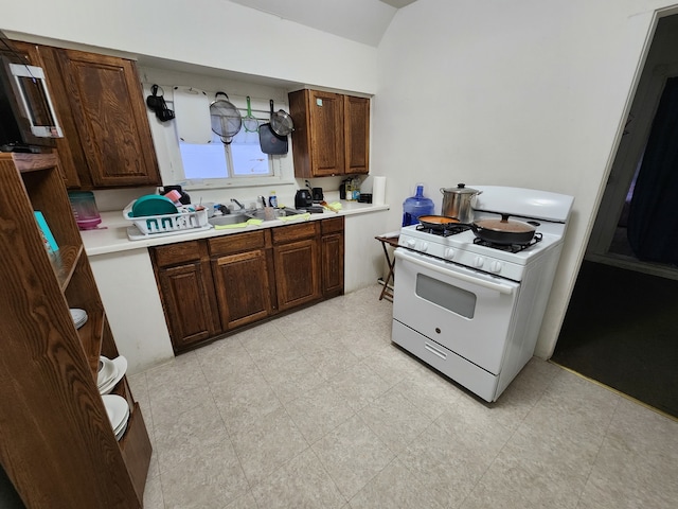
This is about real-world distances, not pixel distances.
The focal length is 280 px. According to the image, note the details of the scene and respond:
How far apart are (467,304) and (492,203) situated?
2.92 feet

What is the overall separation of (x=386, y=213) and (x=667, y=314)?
2738 millimetres

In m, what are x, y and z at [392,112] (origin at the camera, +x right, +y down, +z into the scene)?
(0.55, -1.44, 2.87)

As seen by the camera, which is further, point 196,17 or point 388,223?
point 388,223

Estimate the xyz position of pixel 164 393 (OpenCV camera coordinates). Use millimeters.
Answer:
(-1131, 904, 1823)

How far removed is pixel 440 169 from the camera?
255cm

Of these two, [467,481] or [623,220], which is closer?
[467,481]

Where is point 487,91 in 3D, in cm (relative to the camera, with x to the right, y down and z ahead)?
(112, -123, 212)

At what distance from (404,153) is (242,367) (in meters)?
2.43

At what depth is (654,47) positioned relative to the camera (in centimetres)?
307

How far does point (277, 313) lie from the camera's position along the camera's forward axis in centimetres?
261

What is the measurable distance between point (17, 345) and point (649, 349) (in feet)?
11.7

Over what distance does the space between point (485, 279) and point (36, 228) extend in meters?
1.78

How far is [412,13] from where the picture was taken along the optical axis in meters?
2.47

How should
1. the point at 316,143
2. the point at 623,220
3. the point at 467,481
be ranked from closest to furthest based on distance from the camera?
the point at 467,481 < the point at 316,143 < the point at 623,220

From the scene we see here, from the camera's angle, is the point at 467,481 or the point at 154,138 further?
the point at 154,138

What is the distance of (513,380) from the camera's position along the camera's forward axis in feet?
6.21

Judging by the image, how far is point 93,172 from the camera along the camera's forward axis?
185cm

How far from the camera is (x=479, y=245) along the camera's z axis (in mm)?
1570

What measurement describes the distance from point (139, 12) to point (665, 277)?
5.58 meters

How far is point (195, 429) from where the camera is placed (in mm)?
1582

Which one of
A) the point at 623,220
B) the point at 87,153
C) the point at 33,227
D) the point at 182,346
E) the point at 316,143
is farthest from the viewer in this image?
the point at 623,220

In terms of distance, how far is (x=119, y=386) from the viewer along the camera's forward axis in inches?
54.0
